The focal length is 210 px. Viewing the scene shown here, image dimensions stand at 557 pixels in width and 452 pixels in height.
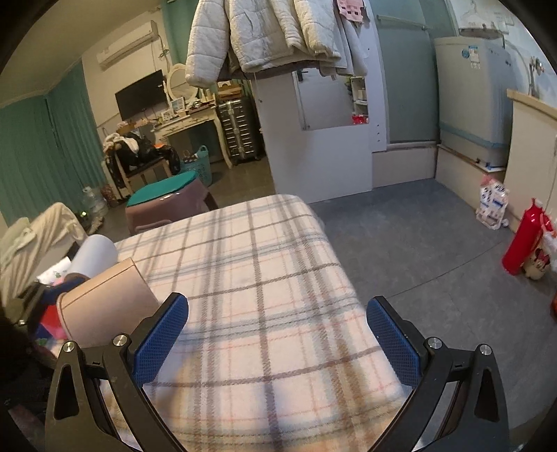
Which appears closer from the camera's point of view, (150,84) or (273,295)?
(273,295)

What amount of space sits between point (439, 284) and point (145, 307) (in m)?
0.93

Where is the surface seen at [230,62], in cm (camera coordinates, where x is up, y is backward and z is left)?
(73.2, -68.2, 20.6)

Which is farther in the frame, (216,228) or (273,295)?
(216,228)

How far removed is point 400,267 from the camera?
0.80 m

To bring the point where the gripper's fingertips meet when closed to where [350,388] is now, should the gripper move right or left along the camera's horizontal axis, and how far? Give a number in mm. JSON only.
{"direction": "right", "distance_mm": 46}

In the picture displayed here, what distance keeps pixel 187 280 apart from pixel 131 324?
97 millimetres

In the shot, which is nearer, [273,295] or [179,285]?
[273,295]

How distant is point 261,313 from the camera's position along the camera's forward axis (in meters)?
0.17

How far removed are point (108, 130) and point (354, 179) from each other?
10.313 feet

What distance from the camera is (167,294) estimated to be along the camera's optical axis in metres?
0.21

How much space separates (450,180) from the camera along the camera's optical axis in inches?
43.66

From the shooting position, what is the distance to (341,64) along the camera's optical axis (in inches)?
29.36

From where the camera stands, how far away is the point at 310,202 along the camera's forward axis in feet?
4.28

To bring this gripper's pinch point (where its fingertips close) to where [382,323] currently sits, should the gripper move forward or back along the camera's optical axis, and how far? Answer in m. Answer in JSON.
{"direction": "back", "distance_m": 0.044}

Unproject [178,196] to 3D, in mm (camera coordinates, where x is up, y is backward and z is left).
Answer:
(120, -637, 326)

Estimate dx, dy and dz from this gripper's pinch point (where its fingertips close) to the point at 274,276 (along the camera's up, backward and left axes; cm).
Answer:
(-0.5, -7.6, 0.5)

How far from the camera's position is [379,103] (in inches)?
38.86

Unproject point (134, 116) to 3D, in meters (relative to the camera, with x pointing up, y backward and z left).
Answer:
(1.495, -1.985, 1.843)

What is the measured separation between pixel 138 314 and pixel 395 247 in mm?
1000

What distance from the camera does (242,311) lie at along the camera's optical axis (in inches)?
7.06

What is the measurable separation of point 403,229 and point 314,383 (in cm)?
105.8

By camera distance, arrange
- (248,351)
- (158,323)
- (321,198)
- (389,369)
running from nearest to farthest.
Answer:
(158,323) < (389,369) < (248,351) < (321,198)

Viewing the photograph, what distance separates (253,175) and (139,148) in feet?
3.51

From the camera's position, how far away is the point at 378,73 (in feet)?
2.85

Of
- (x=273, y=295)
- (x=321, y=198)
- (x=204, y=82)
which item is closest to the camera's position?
(x=273, y=295)

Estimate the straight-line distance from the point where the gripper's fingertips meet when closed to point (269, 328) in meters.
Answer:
0.05
